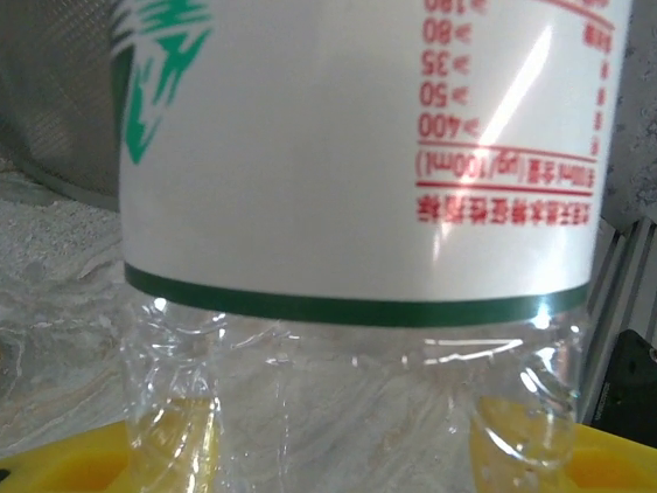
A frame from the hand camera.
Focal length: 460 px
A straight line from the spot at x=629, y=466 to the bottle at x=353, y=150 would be 61 millimeters long.
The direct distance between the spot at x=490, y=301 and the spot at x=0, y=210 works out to 320 millimeters.
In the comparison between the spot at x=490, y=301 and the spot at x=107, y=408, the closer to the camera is the spot at x=490, y=301.
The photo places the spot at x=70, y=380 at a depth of 252 millimeters.
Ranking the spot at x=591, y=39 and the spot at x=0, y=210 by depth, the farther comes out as the spot at x=0, y=210.
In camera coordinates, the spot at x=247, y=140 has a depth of 54 millimeters.
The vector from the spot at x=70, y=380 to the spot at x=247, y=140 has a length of 253 millimeters.
